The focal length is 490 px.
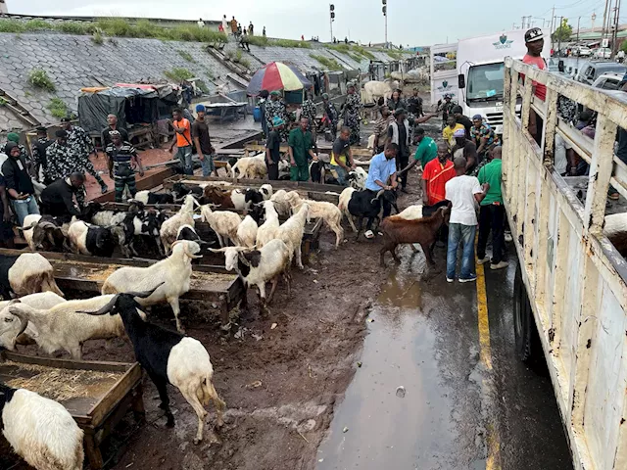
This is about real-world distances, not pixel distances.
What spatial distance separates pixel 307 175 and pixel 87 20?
30114mm

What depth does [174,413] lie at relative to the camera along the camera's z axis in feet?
17.7

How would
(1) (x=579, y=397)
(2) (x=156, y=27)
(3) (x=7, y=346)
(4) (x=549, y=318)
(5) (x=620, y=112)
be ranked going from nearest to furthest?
(5) (x=620, y=112), (1) (x=579, y=397), (4) (x=549, y=318), (3) (x=7, y=346), (2) (x=156, y=27)

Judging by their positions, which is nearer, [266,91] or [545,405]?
[545,405]

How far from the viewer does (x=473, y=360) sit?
5.90 metres

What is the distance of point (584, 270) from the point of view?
2.90m

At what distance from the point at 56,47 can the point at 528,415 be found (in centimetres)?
2823

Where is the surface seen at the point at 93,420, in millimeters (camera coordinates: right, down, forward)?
(-1963, 1657, 4371)

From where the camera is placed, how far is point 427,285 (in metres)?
7.88

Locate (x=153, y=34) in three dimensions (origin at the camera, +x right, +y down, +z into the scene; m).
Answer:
(-11.06, -13.84, 33.81)

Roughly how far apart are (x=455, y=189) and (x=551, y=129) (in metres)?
3.12

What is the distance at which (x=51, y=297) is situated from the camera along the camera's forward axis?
626cm

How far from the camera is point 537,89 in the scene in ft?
17.6

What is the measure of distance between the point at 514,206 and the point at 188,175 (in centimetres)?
878

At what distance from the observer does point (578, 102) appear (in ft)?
10.3

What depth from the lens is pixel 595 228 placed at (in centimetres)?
278

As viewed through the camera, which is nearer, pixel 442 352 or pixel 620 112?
pixel 620 112

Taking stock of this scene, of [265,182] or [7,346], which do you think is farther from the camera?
[265,182]

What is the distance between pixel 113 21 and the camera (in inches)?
1273

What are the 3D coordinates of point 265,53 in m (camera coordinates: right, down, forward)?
(-4.26, -15.96, 43.00)

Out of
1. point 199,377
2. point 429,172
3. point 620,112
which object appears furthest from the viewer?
point 429,172

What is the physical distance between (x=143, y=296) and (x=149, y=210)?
13.4ft

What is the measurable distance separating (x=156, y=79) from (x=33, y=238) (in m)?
21.4
